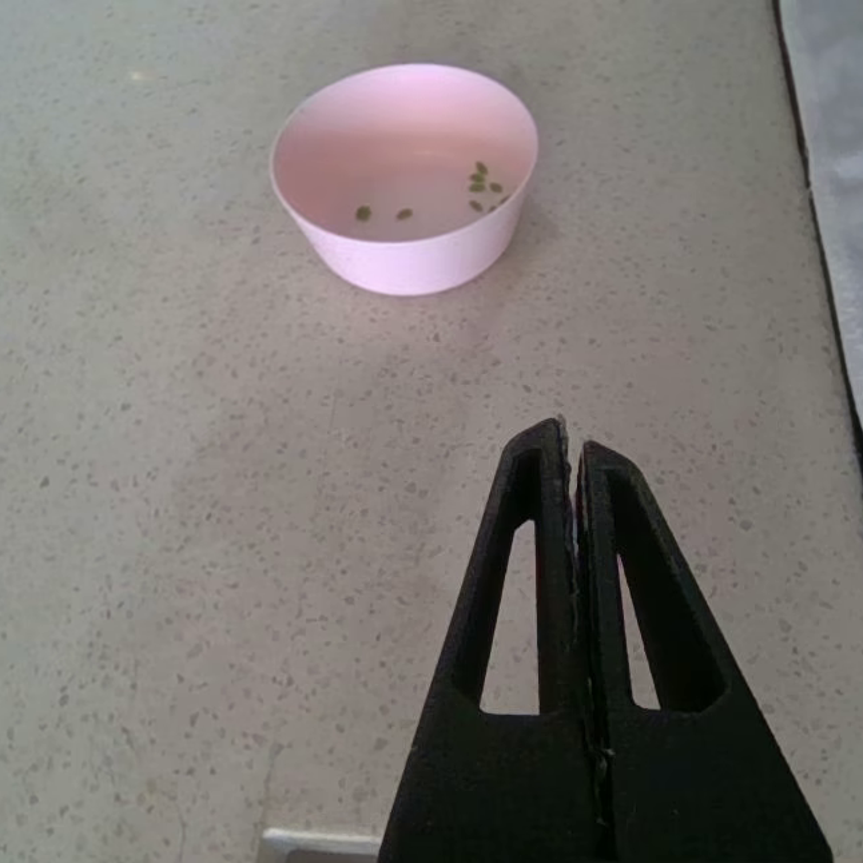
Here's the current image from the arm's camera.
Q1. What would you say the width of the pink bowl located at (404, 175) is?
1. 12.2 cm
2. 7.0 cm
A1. 1. 12.2 cm

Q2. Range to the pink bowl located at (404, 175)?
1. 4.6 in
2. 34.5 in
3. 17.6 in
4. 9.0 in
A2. 3. 17.6 in

